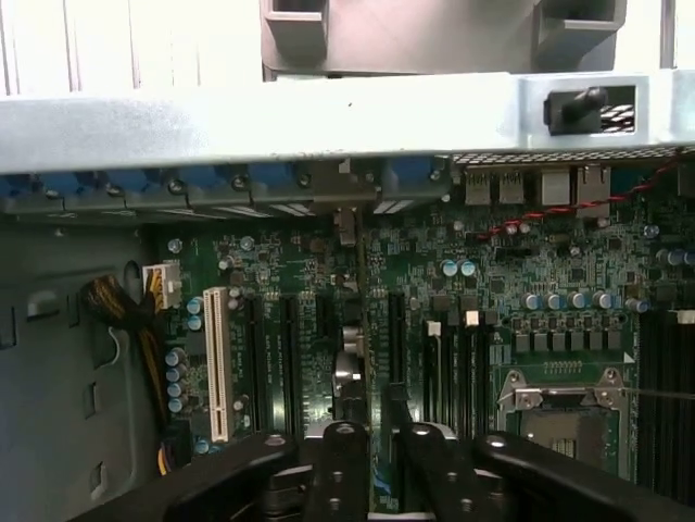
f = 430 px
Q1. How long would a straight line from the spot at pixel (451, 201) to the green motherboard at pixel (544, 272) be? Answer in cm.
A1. 6.7 cm

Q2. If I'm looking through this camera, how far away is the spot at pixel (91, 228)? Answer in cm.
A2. 19.4 cm

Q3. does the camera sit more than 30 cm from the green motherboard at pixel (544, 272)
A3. no

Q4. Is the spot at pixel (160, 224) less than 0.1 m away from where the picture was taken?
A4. no

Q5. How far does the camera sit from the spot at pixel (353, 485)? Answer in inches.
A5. 3.3 in

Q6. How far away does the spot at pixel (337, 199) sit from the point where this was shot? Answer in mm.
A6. 134 mm

